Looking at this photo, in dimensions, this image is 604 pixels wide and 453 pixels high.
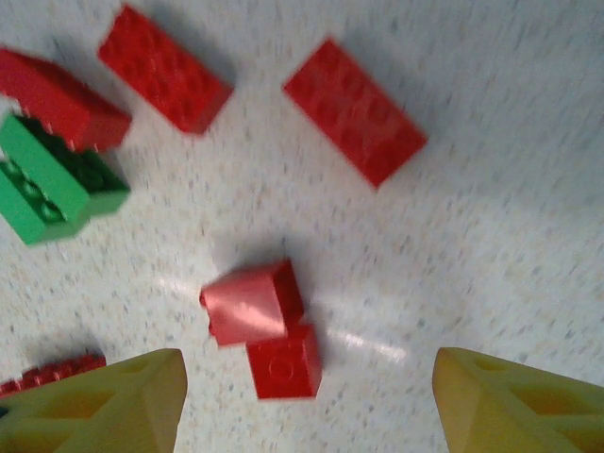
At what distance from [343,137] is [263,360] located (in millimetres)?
116

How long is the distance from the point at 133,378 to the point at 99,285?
0.184 metres

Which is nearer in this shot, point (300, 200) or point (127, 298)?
point (300, 200)

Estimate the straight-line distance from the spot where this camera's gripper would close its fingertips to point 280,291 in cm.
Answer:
8.6

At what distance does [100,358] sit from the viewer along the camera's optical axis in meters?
0.238

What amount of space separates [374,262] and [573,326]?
0.316 feet

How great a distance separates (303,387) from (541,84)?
17.7 centimetres

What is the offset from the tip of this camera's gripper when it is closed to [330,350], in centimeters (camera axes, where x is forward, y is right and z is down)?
(10.9, 1.4, 3.1)

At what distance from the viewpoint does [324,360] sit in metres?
0.204

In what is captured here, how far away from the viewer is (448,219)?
6.96 inches

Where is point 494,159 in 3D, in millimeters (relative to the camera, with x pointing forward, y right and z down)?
(168, 88, -32)

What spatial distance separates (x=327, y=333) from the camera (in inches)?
7.90

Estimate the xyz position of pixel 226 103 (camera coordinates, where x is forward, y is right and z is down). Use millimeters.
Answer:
(193, -40, -66)

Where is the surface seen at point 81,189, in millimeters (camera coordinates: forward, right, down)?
(186, -112, -21)

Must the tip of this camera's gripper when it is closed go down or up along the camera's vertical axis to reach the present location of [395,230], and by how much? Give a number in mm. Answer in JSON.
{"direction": "up", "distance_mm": 34}

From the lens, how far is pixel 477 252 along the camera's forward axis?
176mm

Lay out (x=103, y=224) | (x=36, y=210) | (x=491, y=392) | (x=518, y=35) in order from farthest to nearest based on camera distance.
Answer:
(x=103, y=224) → (x=36, y=210) → (x=518, y=35) → (x=491, y=392)

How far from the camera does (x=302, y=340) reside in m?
0.180

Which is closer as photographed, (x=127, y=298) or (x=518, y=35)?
(x=518, y=35)

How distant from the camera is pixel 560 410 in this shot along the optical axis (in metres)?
0.069

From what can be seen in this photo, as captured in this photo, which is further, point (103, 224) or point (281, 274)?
point (103, 224)

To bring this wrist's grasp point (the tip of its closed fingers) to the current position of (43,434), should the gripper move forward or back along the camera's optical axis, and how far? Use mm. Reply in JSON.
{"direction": "back", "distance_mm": 35}

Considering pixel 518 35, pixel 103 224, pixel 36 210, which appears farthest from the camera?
pixel 103 224

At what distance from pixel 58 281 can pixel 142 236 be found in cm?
7.5

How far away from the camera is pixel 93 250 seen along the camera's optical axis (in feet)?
0.748

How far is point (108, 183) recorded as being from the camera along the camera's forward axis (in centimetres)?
20.7

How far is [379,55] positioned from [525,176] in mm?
87
